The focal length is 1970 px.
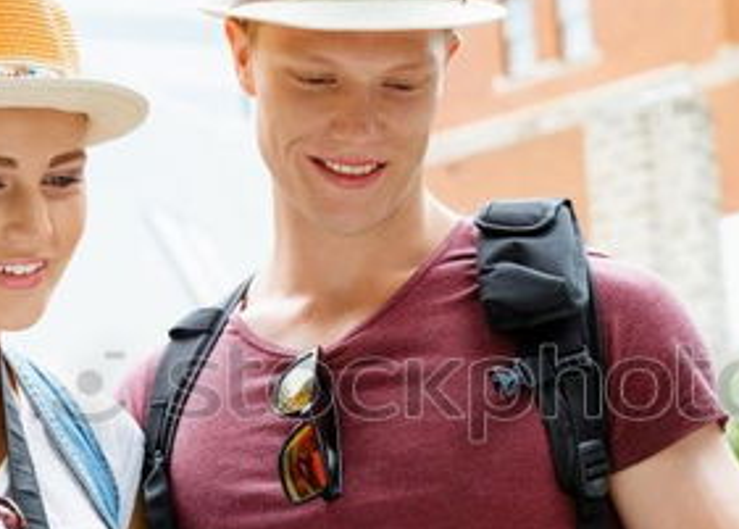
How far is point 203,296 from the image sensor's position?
7.87 metres

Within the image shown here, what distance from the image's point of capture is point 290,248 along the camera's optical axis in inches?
69.3

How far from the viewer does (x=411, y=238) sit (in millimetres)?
1717

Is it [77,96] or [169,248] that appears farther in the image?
[169,248]

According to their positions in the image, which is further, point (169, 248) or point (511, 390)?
point (169, 248)

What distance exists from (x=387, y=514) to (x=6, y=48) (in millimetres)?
455

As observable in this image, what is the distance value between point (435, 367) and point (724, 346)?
1273 centimetres

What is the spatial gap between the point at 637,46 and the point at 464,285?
16489 millimetres

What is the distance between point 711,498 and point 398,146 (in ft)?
1.31

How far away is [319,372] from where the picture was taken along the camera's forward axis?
5.22 ft

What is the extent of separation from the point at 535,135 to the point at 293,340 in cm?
1585

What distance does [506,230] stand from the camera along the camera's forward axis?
1.65 m

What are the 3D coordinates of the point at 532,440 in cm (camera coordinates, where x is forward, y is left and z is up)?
(154, -13, -14)

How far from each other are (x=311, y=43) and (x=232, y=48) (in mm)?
170

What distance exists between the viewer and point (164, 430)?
5.44ft

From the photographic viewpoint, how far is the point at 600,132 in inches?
599

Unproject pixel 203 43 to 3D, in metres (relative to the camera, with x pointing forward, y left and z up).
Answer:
(57.98, 4.79, 6.38)

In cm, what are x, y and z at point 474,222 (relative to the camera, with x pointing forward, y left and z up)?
(169, -9, 4)

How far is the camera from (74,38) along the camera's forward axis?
1565 mm

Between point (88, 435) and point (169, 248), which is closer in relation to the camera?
point (88, 435)

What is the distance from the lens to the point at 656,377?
1.55 m
